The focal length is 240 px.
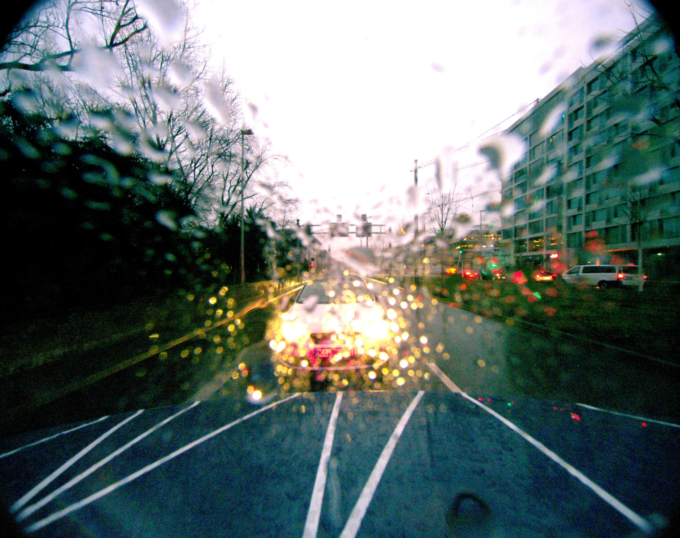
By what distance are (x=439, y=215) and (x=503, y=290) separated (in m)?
6.31

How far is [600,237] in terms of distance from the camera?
3503 centimetres

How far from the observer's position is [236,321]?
26.7ft

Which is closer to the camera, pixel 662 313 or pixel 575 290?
pixel 662 313

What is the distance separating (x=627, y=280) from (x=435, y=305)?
54.6 ft

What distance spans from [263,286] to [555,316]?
42.4ft

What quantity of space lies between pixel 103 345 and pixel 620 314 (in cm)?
1354

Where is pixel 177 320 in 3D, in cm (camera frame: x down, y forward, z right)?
(136, 668, -458)

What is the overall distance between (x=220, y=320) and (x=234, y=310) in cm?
181

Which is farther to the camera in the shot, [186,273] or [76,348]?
[186,273]

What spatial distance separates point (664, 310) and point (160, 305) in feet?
50.2

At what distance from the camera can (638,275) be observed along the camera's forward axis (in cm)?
1369

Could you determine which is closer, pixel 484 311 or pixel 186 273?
pixel 484 311

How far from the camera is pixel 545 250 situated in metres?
46.7

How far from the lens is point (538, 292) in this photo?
545 inches

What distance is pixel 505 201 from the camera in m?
57.9

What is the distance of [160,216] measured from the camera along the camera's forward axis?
26.1 feet

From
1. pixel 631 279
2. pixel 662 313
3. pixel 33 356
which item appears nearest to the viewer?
pixel 33 356

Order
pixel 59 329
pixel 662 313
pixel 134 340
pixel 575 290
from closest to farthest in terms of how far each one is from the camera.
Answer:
1. pixel 59 329
2. pixel 134 340
3. pixel 662 313
4. pixel 575 290

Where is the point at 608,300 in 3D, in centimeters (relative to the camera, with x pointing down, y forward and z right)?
(124, 1028, 1152)

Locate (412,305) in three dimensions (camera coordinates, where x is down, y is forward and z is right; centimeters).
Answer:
(148, 1044, 309)

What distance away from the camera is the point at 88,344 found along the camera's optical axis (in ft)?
14.2

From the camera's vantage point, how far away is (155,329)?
19.3 ft
